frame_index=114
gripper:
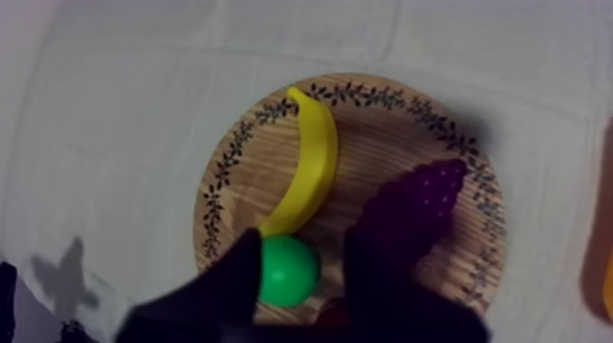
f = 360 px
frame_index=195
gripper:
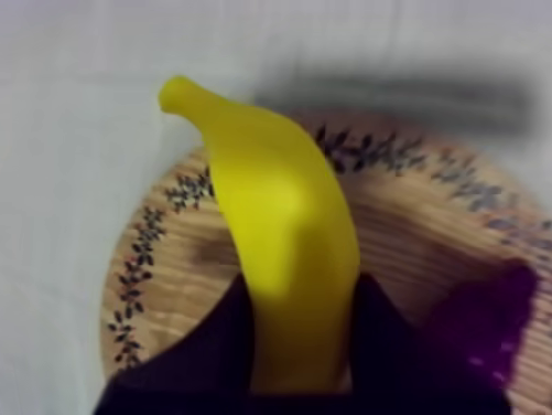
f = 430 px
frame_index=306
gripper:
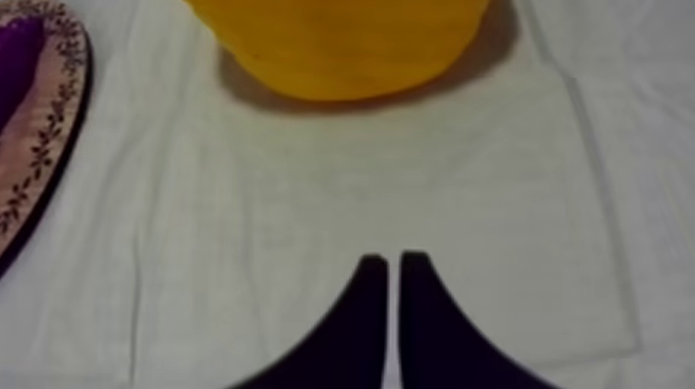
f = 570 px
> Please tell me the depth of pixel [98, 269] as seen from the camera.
0.288 m
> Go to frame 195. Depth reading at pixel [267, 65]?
0.239 m
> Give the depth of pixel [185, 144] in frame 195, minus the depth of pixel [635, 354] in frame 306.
0.037 m
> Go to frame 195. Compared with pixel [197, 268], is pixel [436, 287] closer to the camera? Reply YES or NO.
YES
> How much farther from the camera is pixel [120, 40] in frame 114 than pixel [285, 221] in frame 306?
0.169 m
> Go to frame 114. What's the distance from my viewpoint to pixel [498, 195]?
0.279 m
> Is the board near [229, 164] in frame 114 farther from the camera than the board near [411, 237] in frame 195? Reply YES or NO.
YES
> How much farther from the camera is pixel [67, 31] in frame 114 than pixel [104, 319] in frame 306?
0.239 m
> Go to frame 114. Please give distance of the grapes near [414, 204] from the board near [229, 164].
0.194 m
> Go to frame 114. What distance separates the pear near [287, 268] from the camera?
0.288 m
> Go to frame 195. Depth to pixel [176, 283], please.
0.256 m
